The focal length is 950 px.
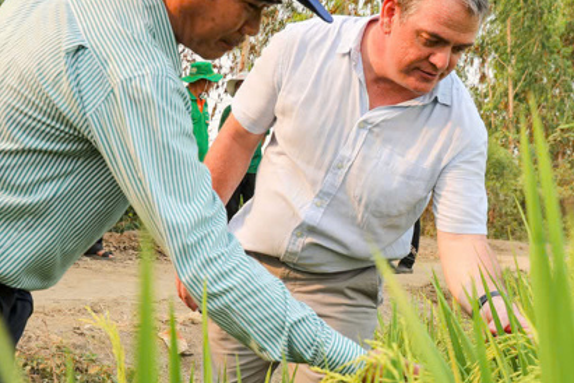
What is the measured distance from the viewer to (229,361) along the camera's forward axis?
249 cm

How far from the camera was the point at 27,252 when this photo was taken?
1.74m

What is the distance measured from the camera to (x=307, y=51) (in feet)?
8.22

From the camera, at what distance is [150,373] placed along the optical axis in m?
0.40

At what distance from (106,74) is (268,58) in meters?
1.06

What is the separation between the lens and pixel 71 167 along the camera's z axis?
5.52 feet

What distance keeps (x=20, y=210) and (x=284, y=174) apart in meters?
0.95

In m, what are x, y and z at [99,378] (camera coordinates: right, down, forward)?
(-0.71, 0.72, 3.81)

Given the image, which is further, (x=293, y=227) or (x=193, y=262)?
(x=293, y=227)

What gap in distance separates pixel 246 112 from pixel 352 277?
1.72ft

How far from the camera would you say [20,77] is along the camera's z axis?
1.59 m

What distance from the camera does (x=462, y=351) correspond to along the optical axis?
1389 millimetres

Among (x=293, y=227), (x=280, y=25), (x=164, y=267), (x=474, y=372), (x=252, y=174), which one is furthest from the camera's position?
(x=280, y=25)

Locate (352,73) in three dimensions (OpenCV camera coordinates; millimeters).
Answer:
(170, -305, 2455)

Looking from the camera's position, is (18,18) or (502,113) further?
(502,113)

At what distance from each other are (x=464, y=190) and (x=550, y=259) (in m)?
2.01

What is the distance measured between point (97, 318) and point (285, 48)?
145 cm

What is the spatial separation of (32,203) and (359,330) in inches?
47.8

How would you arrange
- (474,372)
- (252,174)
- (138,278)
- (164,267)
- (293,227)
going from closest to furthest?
(138,278) < (474,372) < (293,227) < (252,174) < (164,267)

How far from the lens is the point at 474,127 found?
98.3 inches

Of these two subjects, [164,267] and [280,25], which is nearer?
[164,267]

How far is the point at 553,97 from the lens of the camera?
69.5ft

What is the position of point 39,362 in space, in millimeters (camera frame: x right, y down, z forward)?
(-901, 635, 3694)
